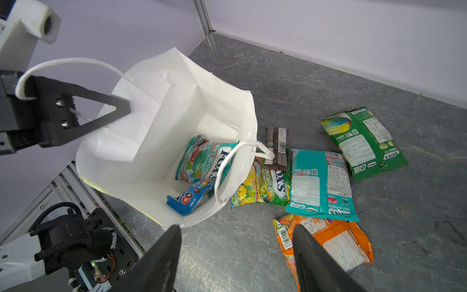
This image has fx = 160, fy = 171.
If this photo were printed on thin paper and viewed from the front, which side would the orange packet at x=328, y=242 be on, left or right?
Answer:
right
Zoomed in at the bottom of this image and scrolling up, which of the orange packet at x=328, y=242 or the green packet at x=363, y=141 comes into view first?
Answer:
the orange packet
To give the dark brown bar more sideways clearance from the green packet at x=363, y=141, which way should the dark brown bar be slid in the image, left or right?
Answer:
left
If this image were rotated 180 degrees, on which side of the dark brown bar would the green packet at x=363, y=141 be, right or left?
Answer:
left
If I rotate the picture 90 degrees clockwise, is the gripper below or above the orange packet at x=328, y=242?
Answer:
above
